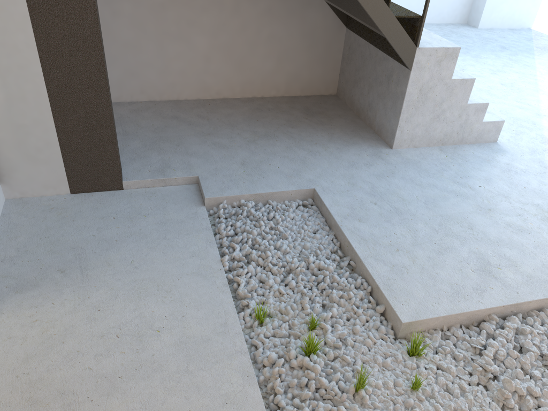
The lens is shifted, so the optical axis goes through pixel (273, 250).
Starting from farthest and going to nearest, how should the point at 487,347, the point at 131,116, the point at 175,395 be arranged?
the point at 131,116
the point at 487,347
the point at 175,395

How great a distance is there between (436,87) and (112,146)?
2.24 meters

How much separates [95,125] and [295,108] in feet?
6.25

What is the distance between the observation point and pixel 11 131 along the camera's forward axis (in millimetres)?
2575

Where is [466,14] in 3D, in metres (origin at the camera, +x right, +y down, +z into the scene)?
(2.92, -3.57, 7.17)

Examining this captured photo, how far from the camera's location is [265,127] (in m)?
3.71

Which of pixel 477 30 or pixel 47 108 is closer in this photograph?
pixel 47 108

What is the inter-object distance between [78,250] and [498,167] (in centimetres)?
289

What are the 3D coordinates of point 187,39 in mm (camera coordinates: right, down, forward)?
(-694, -1678, 3770)

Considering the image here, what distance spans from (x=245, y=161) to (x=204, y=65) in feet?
3.98

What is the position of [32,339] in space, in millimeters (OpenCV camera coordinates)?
(-1018, 377, 1995)

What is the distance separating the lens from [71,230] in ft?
8.55

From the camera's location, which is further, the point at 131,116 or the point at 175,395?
the point at 131,116

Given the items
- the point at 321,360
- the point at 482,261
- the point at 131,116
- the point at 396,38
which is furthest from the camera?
the point at 131,116

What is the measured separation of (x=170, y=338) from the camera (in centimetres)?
205

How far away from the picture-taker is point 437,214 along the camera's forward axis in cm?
288

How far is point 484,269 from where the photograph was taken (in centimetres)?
248

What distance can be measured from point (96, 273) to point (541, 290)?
7.32ft

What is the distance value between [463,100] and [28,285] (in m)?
3.10

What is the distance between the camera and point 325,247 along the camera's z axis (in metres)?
2.68

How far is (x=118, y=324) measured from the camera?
2.09 meters

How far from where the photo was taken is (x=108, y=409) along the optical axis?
5.78 ft

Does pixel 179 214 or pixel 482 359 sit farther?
pixel 179 214
